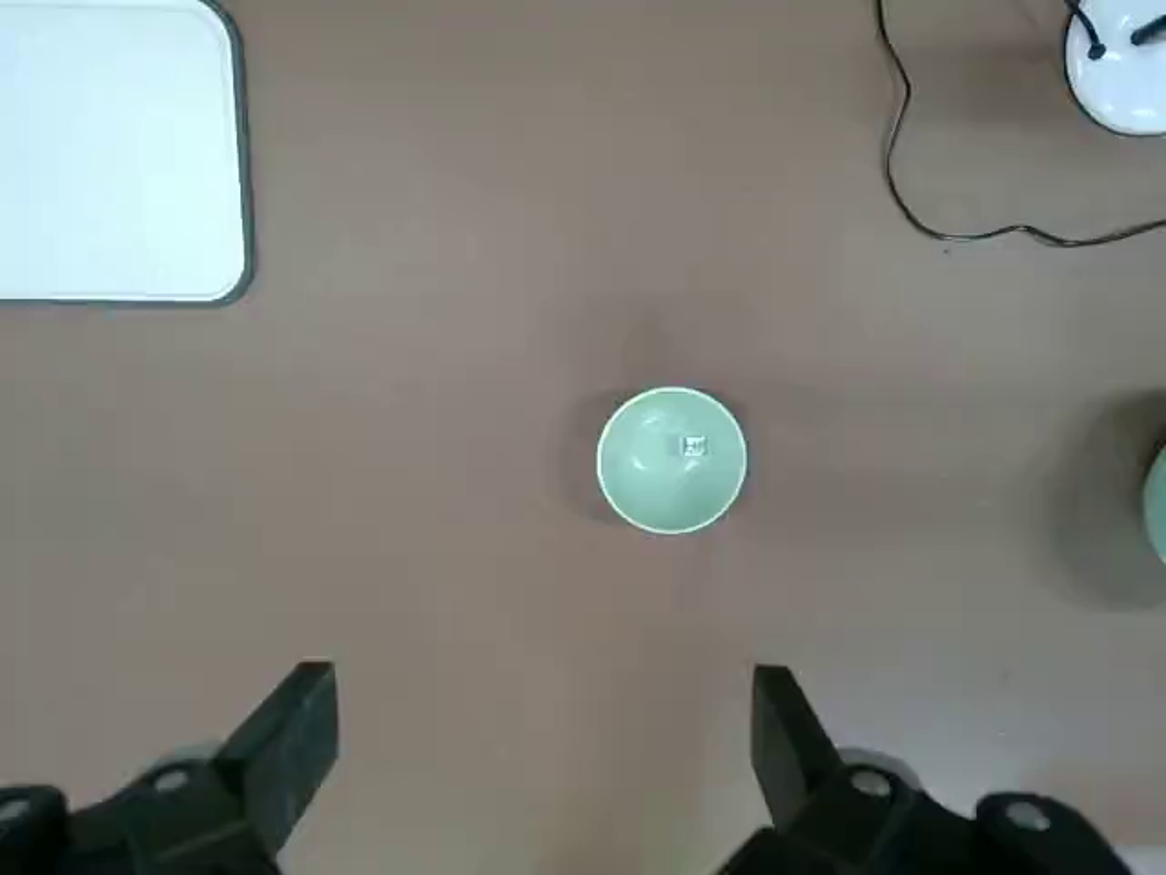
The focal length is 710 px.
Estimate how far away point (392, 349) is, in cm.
61.2
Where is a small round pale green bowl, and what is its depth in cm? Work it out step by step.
Location: (675, 454)
Edge pixels: (598, 460), (746, 460)
Span in the image = 746 - 598 = 148 px
Actual span ≈ 12.3 cm
Depth = focal length · actual span / span in the image = 710 · 12.3 / 148 = 59.0 cm
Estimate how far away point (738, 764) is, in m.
0.672
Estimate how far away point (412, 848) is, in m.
0.694
